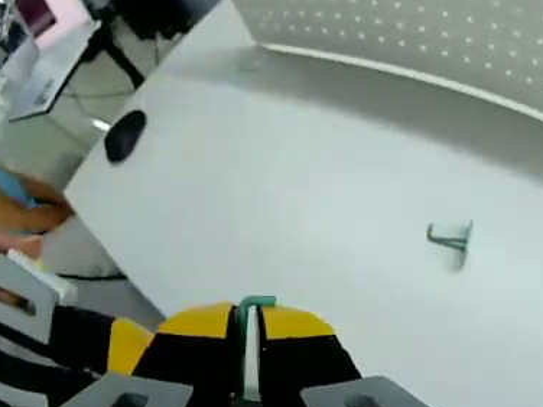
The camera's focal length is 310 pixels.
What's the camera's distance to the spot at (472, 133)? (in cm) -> ~26.9 cm
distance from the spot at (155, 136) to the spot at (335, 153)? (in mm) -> ~285 mm
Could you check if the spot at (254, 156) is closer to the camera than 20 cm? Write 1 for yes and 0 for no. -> 0
